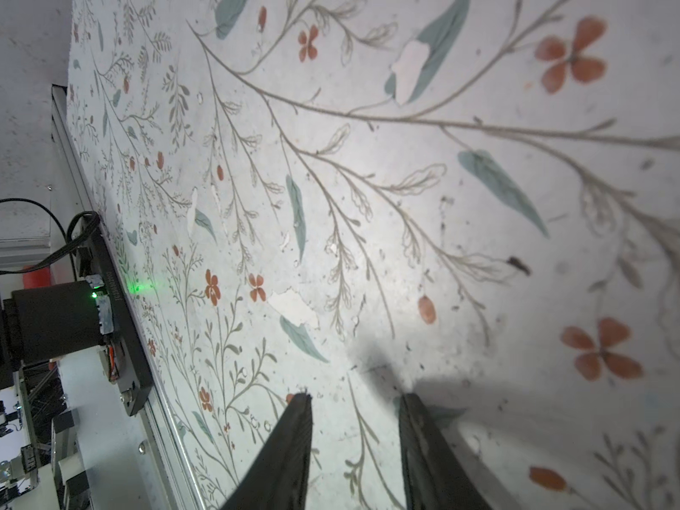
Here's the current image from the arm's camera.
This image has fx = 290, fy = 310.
<question>How much more depth does pixel 304,74 have than pixel 483,250? Give it in centimetres. Answer in a sentence.</question>
<answer>The depth of pixel 304,74 minus the depth of pixel 483,250 comes out to 3.5 cm.</answer>
<question>Say the depth of pixel 183,485. Give it in centimetres. Answer in a sentence.</question>
<answer>Along the camera's viewing axis, pixel 183,485 is 24.4 cm out.</answer>
<question>What's the camera depth reading for pixel 83,287? Give it in centimetres. Answer in a sentence.</question>
<answer>The depth at pixel 83,287 is 28.5 cm.</answer>
